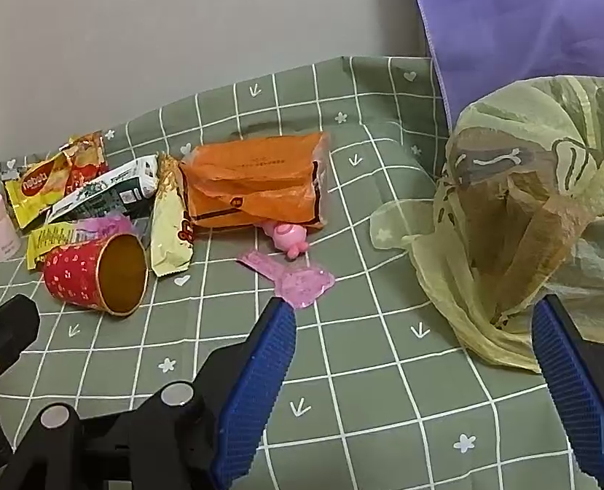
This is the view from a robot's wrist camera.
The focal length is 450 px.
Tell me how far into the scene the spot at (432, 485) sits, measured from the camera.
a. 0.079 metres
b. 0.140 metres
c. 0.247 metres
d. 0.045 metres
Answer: c
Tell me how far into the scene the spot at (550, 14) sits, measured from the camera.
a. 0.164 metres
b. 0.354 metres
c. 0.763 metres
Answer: b
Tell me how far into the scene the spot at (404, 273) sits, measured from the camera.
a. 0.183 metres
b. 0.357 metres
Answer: b
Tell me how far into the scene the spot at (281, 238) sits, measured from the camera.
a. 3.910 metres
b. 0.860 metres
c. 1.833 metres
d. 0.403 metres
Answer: d
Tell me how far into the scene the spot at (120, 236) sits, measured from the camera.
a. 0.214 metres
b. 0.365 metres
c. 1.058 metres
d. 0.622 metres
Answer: b
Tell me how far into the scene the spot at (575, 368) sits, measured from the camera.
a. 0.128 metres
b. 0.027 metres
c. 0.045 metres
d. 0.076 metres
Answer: d
